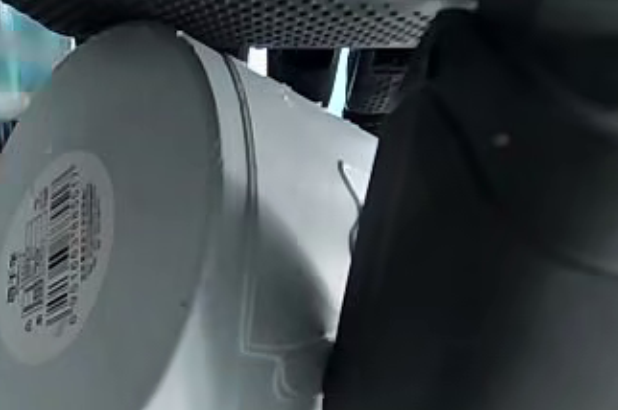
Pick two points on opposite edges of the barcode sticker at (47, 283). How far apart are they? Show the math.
Real span: about 3.3 cm
Edges: (25, 361), (85, 153)
Span in the image = sqrt((85 - 25)^2 + (361 - 153)^2) = 216 px
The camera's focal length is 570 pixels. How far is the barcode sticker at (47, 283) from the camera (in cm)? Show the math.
Distance = focal length * real span / span in the image = 570 * 3.3 / 216 = 8.7 cm
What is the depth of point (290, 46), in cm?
9.2
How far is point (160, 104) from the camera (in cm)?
8.0
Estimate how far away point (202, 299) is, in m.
0.066
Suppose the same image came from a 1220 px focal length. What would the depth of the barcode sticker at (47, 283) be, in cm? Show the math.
Distance = focal length * real span / span in the image = 1220 * 3.3 / 216 = 18.6 cm
